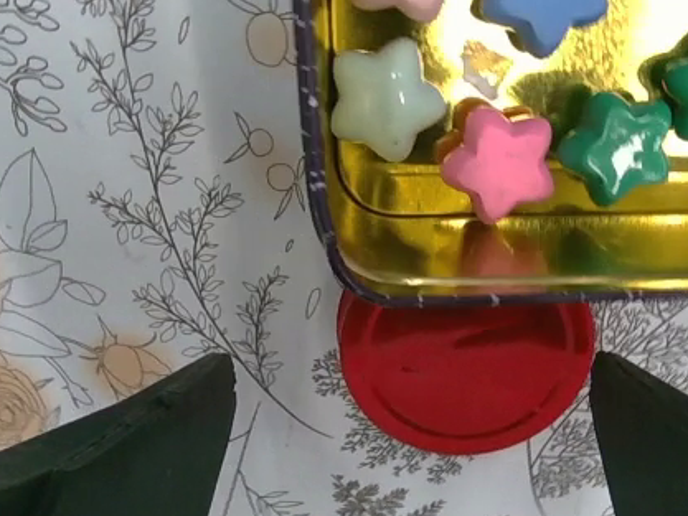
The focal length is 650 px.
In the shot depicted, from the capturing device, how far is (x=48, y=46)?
14.8cm

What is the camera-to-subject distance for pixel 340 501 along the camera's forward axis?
0.189m

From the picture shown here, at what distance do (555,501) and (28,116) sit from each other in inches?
6.78

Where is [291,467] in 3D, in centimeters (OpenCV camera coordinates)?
(-1.5, 6.0, 18.6)

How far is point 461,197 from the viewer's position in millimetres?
148

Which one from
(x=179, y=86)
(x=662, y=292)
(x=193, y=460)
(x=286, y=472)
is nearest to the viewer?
(x=662, y=292)

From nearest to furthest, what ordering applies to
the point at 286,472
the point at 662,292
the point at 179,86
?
the point at 662,292 < the point at 179,86 < the point at 286,472

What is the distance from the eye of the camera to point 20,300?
171 millimetres

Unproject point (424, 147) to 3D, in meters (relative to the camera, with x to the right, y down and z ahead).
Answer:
(0.019, -0.025, 0.147)

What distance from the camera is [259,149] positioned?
0.153m

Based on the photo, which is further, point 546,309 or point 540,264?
point 546,309

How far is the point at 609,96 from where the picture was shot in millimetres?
126

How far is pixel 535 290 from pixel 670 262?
1.27 inches

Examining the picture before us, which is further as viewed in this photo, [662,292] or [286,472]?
[286,472]

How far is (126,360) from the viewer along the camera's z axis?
176mm

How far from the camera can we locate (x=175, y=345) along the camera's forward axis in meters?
0.173

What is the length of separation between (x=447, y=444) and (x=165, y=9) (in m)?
0.125

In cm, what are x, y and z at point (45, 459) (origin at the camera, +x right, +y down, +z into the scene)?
(-4.0, 2.7, 9.0)

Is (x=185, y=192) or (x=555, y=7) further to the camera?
(x=185, y=192)

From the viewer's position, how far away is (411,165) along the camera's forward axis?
0.148 m

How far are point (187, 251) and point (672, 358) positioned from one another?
0.426ft

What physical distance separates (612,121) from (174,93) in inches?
3.71

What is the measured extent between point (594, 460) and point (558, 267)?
0.094 metres
